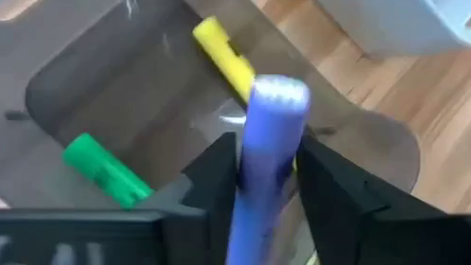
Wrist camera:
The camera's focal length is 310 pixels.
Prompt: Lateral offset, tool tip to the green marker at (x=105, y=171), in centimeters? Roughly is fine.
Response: Left: 9 cm

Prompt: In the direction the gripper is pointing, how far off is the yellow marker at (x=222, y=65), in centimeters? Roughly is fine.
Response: 10 cm

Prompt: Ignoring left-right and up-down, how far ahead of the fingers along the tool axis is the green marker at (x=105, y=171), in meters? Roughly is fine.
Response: 0.05 m

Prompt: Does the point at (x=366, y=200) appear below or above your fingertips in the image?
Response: Below

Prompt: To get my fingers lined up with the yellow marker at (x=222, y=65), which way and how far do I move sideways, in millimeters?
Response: Left: 24 mm

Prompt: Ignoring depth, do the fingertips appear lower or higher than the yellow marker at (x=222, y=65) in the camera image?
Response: Lower

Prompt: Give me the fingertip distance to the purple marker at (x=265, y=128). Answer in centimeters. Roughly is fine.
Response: 2 cm

